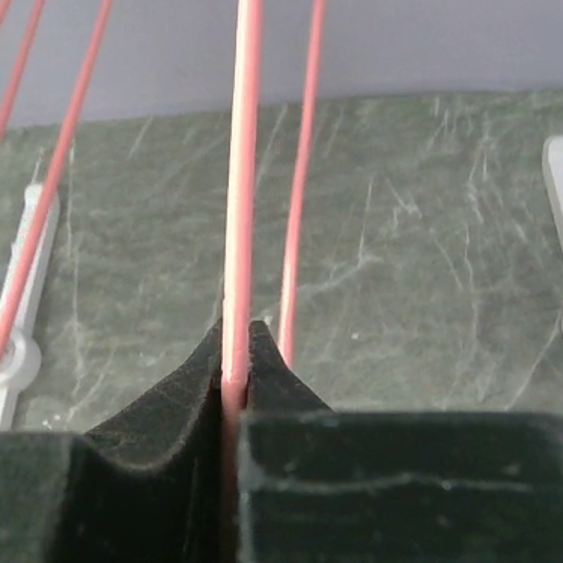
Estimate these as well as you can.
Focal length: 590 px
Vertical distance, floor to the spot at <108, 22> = 4.6 inches.
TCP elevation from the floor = 13.4 inches.
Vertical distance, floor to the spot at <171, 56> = 2.7 inches.
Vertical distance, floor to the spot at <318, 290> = 0.0 inches.
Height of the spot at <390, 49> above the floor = 2.2 inches.
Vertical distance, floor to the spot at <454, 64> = 1.3 inches.
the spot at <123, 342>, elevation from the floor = 0.0 inches.
